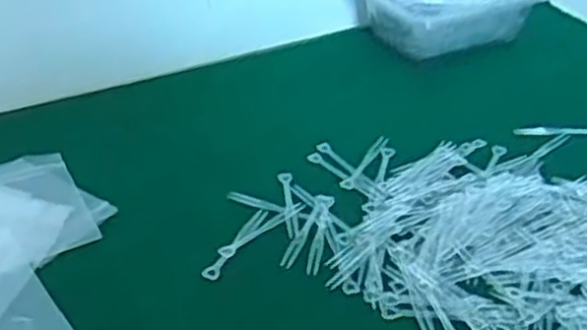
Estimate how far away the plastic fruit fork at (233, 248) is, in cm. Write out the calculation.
Opposite edges: (267, 214), (203, 278)
Actual size ~ 6.8 cm
Size in pixels = sqrt((267 - 203)**2 + (278 - 214)**2) = 91 px
Focal length ~ 780 px
Depth = focal length * actual size / size in pixels = 780 * 6.8 / 91 = 58.3 cm
